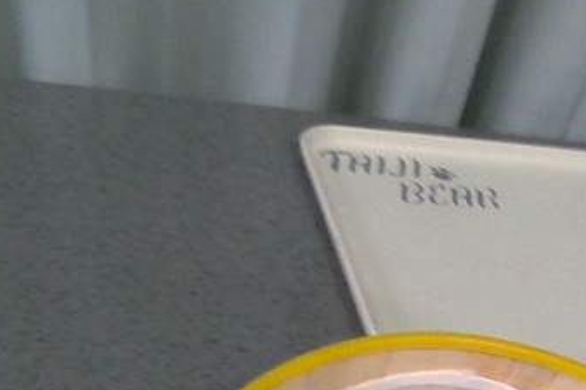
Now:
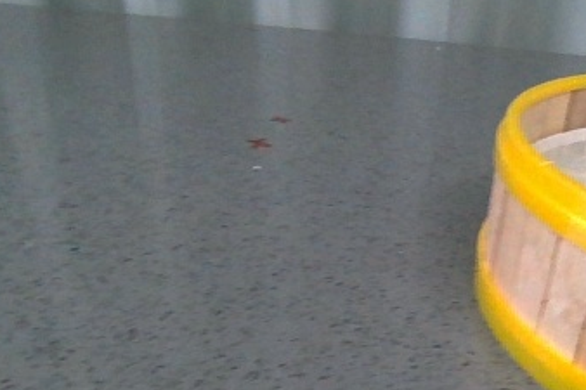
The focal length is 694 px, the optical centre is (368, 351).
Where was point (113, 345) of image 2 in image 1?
out of view
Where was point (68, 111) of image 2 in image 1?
out of view
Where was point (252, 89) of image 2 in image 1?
out of view
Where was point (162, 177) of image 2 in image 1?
out of view
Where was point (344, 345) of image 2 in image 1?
out of view
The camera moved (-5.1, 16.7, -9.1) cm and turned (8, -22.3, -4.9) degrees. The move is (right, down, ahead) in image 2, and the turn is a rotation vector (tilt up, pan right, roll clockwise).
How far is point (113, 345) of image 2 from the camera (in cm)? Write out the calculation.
Same point in image 1: out of view, so can't triangulate
Depth by eye ≈ 23.4 cm
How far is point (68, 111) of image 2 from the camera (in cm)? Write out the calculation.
Same point in image 1: out of view, so can't triangulate
Depth by eye ≈ 44.0 cm
